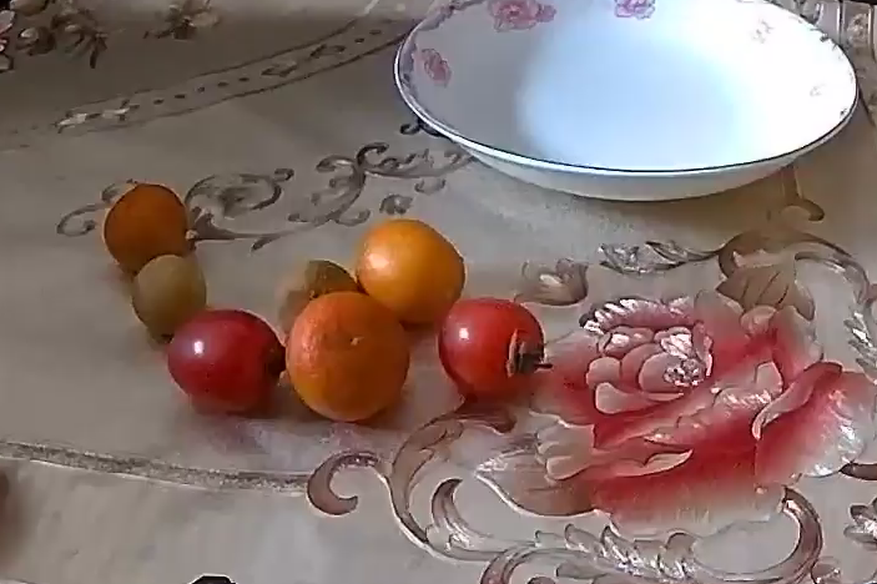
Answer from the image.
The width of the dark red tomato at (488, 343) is twenty-nine millimetres.
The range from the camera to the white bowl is three hundred ninety-four millimetres.
